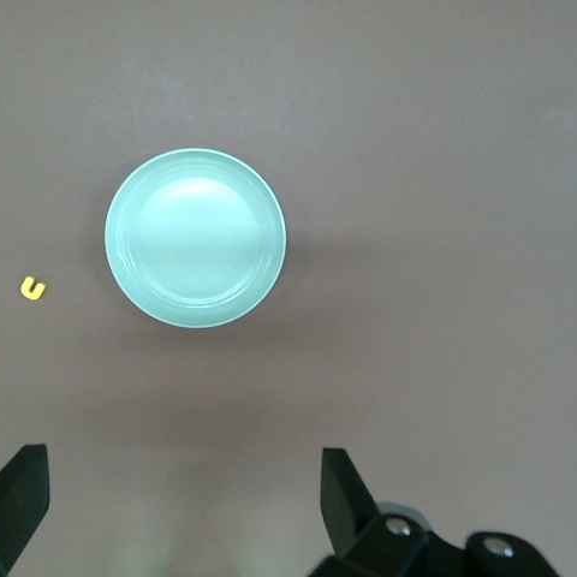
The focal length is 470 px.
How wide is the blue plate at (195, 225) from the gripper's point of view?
~19.8 centimetres
